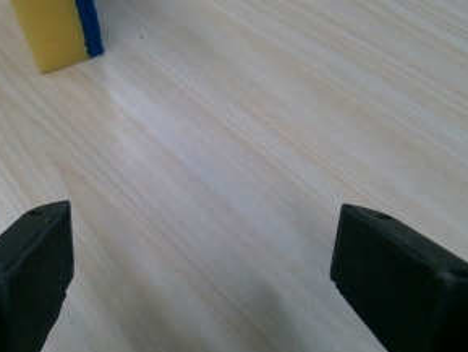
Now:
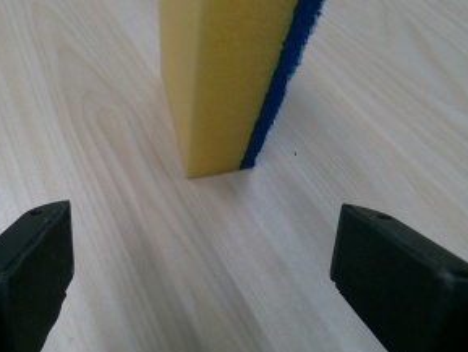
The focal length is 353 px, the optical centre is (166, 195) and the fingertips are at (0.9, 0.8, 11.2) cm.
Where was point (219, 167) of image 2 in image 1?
[69, 59]
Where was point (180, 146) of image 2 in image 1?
[30, 49]
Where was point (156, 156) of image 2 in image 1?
[9, 62]
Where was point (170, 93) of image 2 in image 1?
out of view
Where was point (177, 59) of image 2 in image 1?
out of view
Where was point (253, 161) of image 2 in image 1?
[101, 48]
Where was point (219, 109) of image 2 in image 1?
out of view
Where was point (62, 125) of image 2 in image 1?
out of view
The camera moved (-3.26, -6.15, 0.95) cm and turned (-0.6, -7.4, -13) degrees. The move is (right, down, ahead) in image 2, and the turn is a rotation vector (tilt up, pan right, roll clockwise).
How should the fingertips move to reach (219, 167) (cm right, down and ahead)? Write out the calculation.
Same point in image 1: (69, 59)
Lens distortion: small
Corrected for the turn = (69, 59) rotated by (0.6, 7.4, 13) degrees = (148, 45)
Shift in y = 45 - 167 = -122 px
Pixels from centre = 45 - 195 = -150 px
Depth = (focal length * move down - pixels from centre * move ahead) / shift = (353 * (-6.15) - (-150) * 0.95) / (-122) = (-2170.95 - (-142.5)) / (-122) = -2028.45 / (-122) = 16.6 cm
Right of the camera = (x - centre x) * depth / focal length = (219 - 166) * 16.6 / 353 = 2.5 cm
Down from the camera = (y - centre y) * depth / focal length = (167 - 195) * 16.6 / 353 = -1.3 cm
Offset = (right, down, depth) - fingertips = (2.5, -1.3, 16.6) - (0.9, 0.8, 11.2) = (1.6, -2.1, 5.4) cm
Between the fingers? no
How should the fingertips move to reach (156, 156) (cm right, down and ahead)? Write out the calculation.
Same point in image 1: (9, 62)
Lens distortion: small
Corrected for the turn = (9, 62) rotated by (0.6, 7.4, 13) degrees = (92, 38)
Shift in y = 38 - 156 = -118 px
Pixels from centre = 38 - 195 = -157 px
Depth = (focal length * move down - pixels from centre * move ahead) / shift = (353 * (-6.15) - (-157) * 0.95) / (-118) = (-2170.95 - (-149.15)) / (-118) = -2021.8 / (-118) = 17.1 cm
Right of the camera = (x - centre x) * depth / focal length = (156 - 166) * 17.1 / 353 = -0.5 cm
Down from the camera = (y - centre y) * depth / focal length = (156 - 195) * 17.1 / 353 = -1.9 cm
Offset = (right, down, depth) - fingertips = (-0.5, -1.9, 17.1) - (0.9, 0.8, 11.2) = (-1.4, -2.7, 5.9) cm
Between the fingers? no
